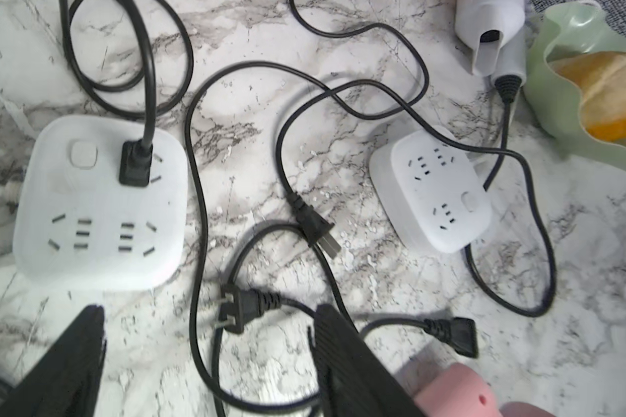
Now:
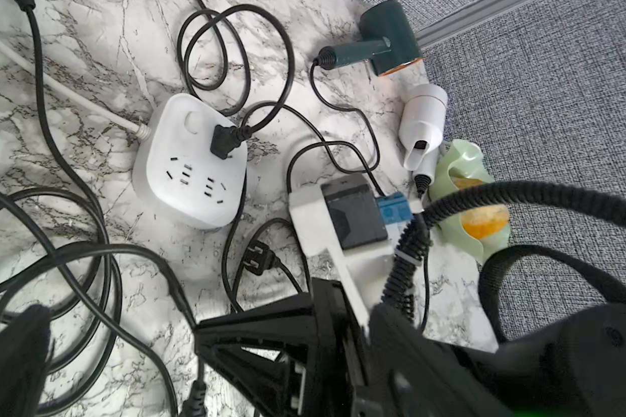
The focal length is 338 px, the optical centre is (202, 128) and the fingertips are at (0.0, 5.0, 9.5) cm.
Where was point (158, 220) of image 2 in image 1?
[75, 298]
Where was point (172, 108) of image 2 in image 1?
[45, 145]
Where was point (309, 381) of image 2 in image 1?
out of view
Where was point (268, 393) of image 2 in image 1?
out of view
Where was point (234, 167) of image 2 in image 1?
[167, 190]
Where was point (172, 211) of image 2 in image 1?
[82, 286]
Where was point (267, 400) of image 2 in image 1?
out of view
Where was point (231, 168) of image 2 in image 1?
[161, 195]
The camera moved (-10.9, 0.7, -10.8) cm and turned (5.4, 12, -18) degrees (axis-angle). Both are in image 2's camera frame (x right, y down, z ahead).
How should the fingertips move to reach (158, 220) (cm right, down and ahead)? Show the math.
Match in image 1: (75, 298)
Lens distortion: small
Without the rotation = (75, 298) rotated by (-5.4, -12, 18) degrees = (-87, 296)
Parallax in x = -87 - 158 = -245 px
Pixels from centre = -87 - 202 = -289 px
Depth = (focal length * move right - pixels from centre * move ahead) / parallax = (338 * (-10.9) - (-289) * (-10.8)) / (-245) = (-3684.2 - 3121.2) / (-245) = -6805.4 / (-245) = 27.8 cm
Right of the camera: about -3.6 cm
Down from the camera: about 7.1 cm
Offset = (right, down, depth) - fingertips = (-3.6, 7.1, 27.8) - (0.0, 5.0, 9.5) = (-3.6, 2.1, 18.3) cm
Is that point where the fingertips would close? no
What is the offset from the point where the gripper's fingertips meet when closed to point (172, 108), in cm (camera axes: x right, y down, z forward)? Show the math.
Match in image 1: (45, 145)
Lens distortion: small
Without the rotation = (45, 145) rotated by (-5.4, -12, 18) degrees = (-54, 113)
Parallax in x = -54 - 172 = -226 px
Pixels from centre = -54 - 202 = -256 px
Depth = (focal length * move right - pixels from centre * move ahead) / parallax = (338 * (-10.9) - (-256) * (-10.8)) / (-226) = (-3684.2 - 2764.8) / (-226) = -6449 / (-226) = 28.5 cm
Right of the camera = (x - centre x) * depth / focal length = (172 - 202) * 28.5 / 338 = -2.5 cm
Down from the camera = (y - centre y) * depth / focal length = (108 - 128) * 28.5 / 338 = -1.7 cm
Offset = (right, down, depth) - fingertips = (-2.5, -1.7, 28.5) - (0.0, 5.0, 9.5) = (-2.5, -6.7, 19.0) cm
Is that point where the fingertips would close? no
